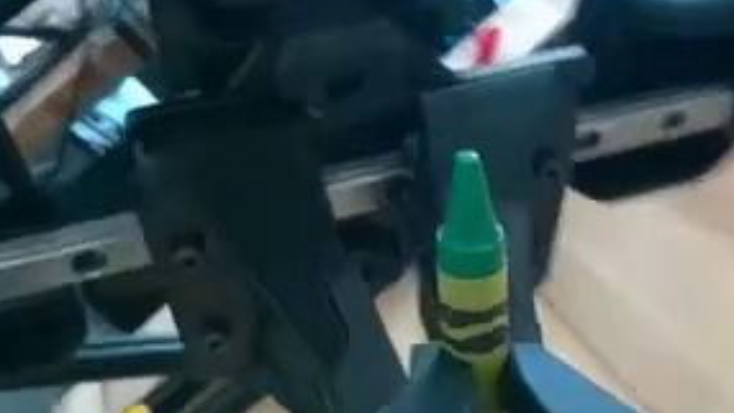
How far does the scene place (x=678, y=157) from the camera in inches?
7.75

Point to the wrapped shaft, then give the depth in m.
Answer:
(483, 368), 0.095 m

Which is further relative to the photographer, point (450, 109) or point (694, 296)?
point (694, 296)

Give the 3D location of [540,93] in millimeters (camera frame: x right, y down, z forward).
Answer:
(31, -20, 149)

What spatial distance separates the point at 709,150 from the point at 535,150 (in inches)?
2.59

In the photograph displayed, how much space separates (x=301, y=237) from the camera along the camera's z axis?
13.7 centimetres

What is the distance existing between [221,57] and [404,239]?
54 millimetres

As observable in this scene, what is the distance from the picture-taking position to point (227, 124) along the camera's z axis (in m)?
0.145

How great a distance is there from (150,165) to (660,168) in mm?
122

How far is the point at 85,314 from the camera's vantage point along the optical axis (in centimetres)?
17.6

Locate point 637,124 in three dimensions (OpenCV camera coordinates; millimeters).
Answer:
(57, -17, 173)

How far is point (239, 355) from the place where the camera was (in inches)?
6.23

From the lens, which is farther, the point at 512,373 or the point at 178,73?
the point at 178,73

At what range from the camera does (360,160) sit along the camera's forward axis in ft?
0.541

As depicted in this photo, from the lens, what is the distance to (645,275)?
0.432m

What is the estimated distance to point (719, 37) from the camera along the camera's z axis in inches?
6.59

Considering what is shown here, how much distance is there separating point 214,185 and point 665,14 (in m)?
0.088

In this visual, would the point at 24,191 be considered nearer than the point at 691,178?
Yes
